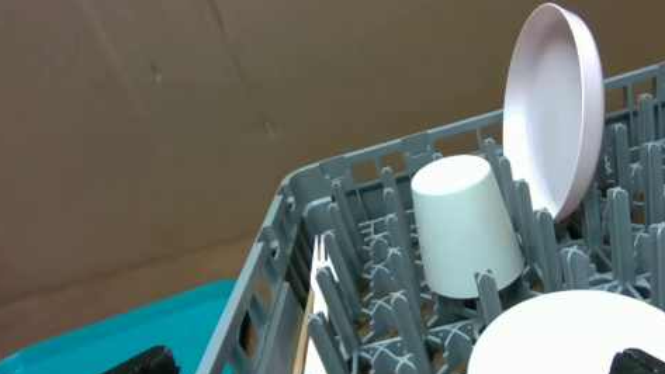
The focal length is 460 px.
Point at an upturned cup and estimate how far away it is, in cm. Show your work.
Position in the image: (466, 228)
Edges: (420, 241), (506, 212)
Span in pixels = √((506 − 420)² + (241 − 212)²) = 91 px
Actual span ≈ 6.3 cm
Distance from the camera = focal length × actual span / span in pixels = 460 × 6.3 / 91 = 31.8 cm
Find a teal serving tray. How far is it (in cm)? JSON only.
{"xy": [31, 362], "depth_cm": 49.4}
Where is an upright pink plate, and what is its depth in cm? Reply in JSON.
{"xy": [556, 101], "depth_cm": 39.1}
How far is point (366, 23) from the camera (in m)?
0.540
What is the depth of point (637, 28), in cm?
55.8
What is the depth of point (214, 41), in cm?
54.2
